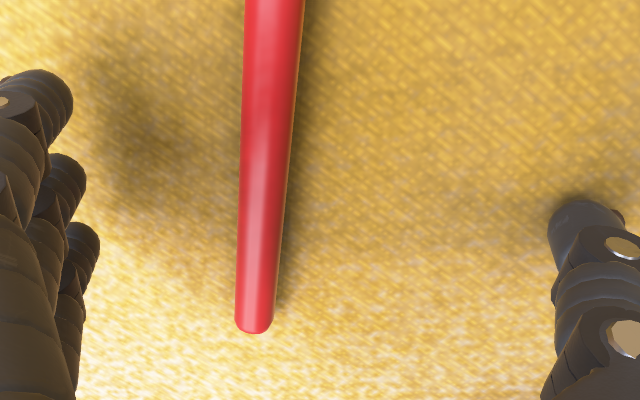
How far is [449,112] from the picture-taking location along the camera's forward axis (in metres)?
0.129

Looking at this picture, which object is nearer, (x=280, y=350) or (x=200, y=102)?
(x=200, y=102)

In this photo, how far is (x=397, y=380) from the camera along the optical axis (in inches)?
7.54

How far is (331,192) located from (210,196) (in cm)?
3.9

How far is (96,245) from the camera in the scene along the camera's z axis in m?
0.143

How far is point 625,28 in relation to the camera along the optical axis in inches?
4.45

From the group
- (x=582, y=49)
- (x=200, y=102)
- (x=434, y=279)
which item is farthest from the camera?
(x=434, y=279)

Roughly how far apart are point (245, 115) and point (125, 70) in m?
0.040

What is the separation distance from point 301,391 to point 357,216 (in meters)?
0.094

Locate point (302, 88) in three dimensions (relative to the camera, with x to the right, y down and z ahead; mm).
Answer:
(-5, -30, 131)

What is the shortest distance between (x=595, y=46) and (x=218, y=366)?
0.175 meters

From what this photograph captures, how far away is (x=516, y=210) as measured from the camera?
0.469 feet

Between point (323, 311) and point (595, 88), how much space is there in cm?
11.1

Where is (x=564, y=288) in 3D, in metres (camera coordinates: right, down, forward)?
(0.056, 0.020, 0.110)

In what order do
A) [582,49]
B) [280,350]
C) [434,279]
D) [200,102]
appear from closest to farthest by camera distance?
[582,49] < [200,102] < [434,279] < [280,350]

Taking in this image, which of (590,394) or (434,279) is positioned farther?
(434,279)

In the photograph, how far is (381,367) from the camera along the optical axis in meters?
0.189

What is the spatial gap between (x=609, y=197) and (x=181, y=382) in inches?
7.10

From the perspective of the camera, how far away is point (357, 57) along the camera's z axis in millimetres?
125

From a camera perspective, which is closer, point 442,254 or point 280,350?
point 442,254

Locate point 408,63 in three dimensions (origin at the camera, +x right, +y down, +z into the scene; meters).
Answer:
(0.023, -0.035, 0.124)

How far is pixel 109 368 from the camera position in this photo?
0.212 metres

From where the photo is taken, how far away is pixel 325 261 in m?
0.163
